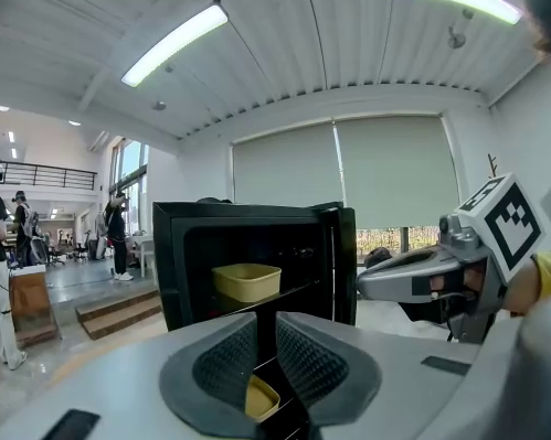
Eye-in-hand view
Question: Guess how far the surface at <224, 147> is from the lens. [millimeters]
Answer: approx. 2525 mm

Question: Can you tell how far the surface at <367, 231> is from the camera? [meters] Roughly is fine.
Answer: approx. 2.12 m

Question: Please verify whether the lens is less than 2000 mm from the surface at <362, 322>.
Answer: yes

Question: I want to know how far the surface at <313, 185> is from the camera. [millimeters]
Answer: approx. 2288 mm

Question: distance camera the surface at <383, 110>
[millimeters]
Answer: approx. 1801 mm

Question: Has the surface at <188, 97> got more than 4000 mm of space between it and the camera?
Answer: no

